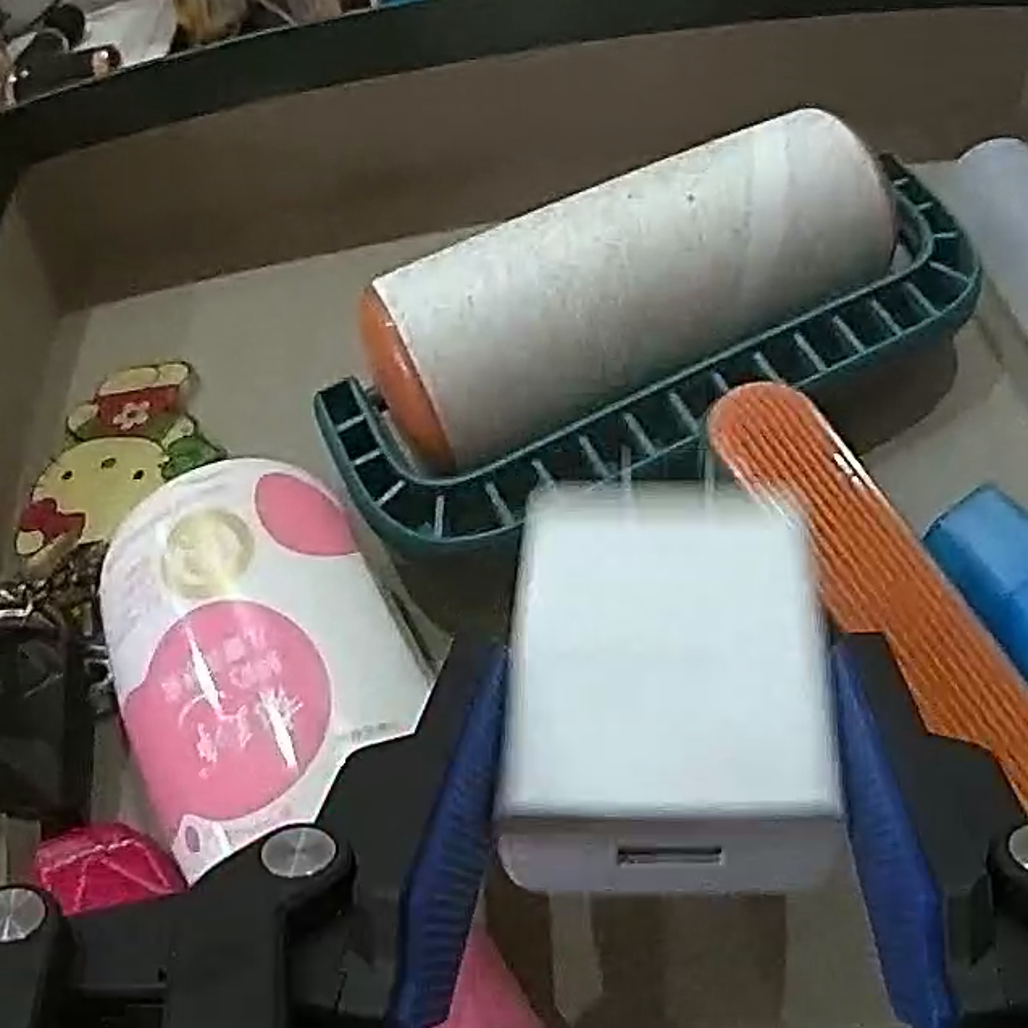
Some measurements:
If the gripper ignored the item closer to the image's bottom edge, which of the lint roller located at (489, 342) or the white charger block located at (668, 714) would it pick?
The lint roller.
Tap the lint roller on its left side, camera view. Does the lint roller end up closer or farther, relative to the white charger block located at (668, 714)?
Closer.
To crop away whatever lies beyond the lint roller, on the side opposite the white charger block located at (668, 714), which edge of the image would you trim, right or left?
Left.
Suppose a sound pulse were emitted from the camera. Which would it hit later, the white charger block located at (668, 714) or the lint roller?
The lint roller.
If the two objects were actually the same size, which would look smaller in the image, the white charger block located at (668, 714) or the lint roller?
The lint roller.
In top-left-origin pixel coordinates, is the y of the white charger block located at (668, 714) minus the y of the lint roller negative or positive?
Positive.
